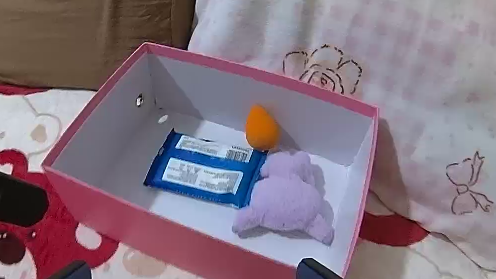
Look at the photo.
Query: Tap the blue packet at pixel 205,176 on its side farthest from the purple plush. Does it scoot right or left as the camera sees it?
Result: right
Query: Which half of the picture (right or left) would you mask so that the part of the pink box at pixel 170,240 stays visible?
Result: right
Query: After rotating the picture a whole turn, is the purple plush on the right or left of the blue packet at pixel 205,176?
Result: right
